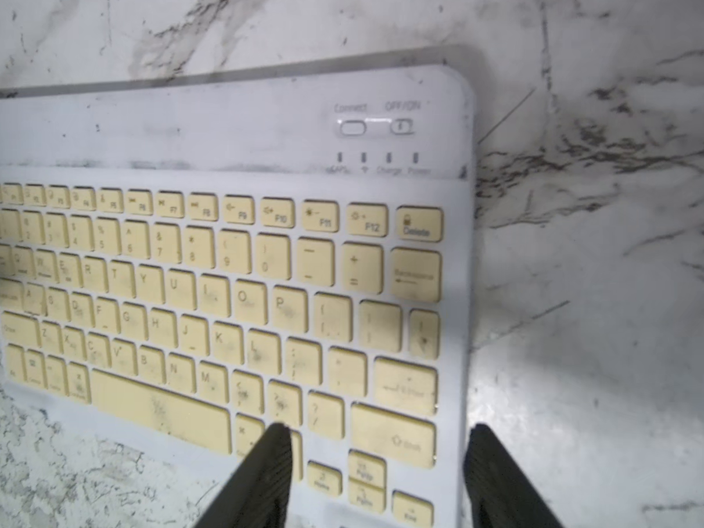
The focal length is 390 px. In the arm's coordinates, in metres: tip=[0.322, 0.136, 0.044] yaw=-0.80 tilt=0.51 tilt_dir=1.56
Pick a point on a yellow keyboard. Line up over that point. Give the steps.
Yellow keyboard: pixel (218, 303)
Where the gripper would land: (420, 386)
Error right in the picture: about -0.080 m
Error up in the picture: about 0.018 m
Picture right, in the arm's axes = (cos(yaw), sin(yaw)) = (cos(-0.80), sin(-0.80)) = (0.697, -0.717)
Picture up, in the arm's axes = (-sin(yaw), cos(yaw)) = (0.717, 0.697)
Move = error right * picture right + error up * picture up = -0.080 * (0.697, -0.717) + 0.018 * (0.717, 0.697) = (-0.043, 0.070) m
Target = tip + move = (0.322, 0.136) + (-0.043, 0.070) = (0.279, 0.206) m
Length of the move = sqrt((-0.043)^2 + 0.070^2) = 0.082 m
Lined up to begin with (within 0.02 m)? 0.082 >= 0.02, so no
